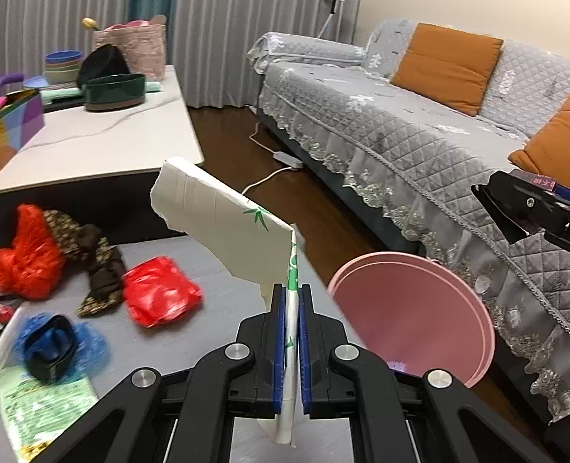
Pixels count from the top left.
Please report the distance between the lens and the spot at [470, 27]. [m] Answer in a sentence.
The z-distance from the camera to the spot at [470, 27] is 1.051 m.

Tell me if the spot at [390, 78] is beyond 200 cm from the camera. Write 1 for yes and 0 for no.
0

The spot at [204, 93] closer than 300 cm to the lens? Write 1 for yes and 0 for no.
1

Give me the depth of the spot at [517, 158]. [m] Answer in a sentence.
From the lens, the spot at [517, 158] is about 0.516 m away.

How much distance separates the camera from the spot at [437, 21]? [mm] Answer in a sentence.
The camera is separated from the spot at [437, 21] by 1230 mm.

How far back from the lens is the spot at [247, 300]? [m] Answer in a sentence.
The camera sees the spot at [247, 300] at a depth of 0.309 m.

